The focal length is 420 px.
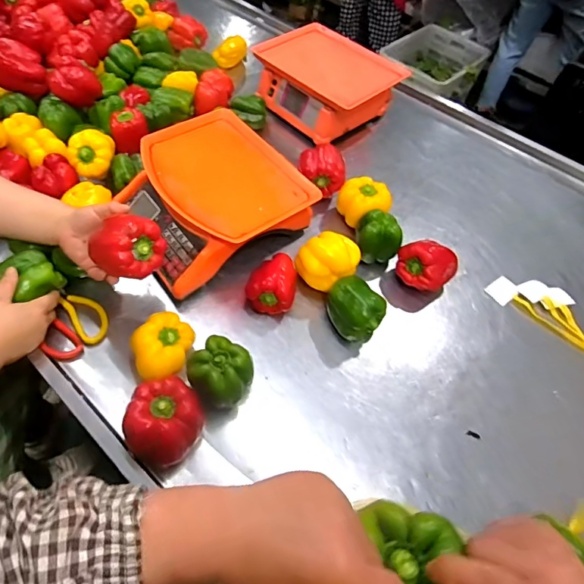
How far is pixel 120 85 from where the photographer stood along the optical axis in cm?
89.8

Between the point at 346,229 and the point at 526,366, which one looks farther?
the point at 346,229

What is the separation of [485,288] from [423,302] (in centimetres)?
12.3

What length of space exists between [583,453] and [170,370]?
596mm

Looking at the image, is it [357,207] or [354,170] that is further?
[354,170]

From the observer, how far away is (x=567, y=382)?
728mm

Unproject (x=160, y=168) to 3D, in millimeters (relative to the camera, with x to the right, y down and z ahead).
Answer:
(-227, -213, 686)

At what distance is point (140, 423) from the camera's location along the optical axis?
506 mm

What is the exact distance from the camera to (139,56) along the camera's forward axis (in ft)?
3.09

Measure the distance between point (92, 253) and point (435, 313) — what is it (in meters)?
0.56

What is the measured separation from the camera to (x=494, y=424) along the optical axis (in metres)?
0.67

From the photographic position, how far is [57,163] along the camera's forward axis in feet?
2.32

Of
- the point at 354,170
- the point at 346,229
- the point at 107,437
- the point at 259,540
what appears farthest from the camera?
the point at 354,170

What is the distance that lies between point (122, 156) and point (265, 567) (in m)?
0.70

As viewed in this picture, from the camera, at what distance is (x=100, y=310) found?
65.4 centimetres

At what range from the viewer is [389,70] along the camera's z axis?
94.5cm

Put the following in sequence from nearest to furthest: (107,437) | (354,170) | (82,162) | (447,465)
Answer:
1. (107,437)
2. (447,465)
3. (82,162)
4. (354,170)

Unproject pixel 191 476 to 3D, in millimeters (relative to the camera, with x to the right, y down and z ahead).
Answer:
(-131, 234, 553)

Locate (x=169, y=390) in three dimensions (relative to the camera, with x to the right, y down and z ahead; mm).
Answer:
(-155, 121, 527)

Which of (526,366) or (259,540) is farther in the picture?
(526,366)

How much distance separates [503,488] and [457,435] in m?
0.08

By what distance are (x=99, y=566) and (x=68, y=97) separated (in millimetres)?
802

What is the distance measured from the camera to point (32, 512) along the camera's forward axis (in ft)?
0.81
